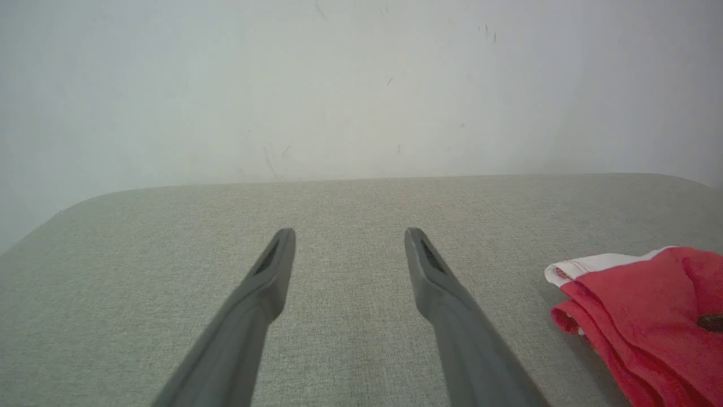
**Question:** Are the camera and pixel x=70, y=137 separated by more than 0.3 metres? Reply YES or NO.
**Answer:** YES

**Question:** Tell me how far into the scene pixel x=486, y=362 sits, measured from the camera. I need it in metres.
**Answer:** 0.059 metres

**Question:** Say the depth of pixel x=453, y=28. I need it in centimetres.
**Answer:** 46.0 centimetres

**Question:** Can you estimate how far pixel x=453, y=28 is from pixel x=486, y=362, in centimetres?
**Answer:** 54.8 centimetres

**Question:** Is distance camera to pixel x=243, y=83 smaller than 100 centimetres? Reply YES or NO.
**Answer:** YES

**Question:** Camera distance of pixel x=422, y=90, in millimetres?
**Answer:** 514 millimetres

